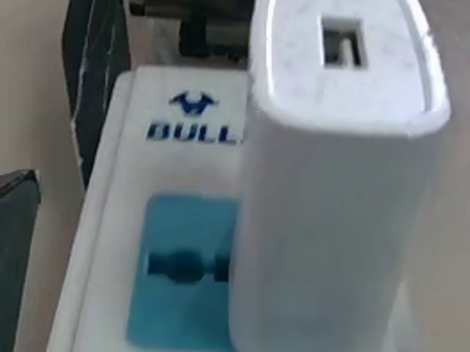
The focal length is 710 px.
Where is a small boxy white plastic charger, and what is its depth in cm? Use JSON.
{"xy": [351, 111], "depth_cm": 8.6}
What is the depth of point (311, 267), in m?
0.10
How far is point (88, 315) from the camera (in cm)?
11.9
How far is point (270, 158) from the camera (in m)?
0.09
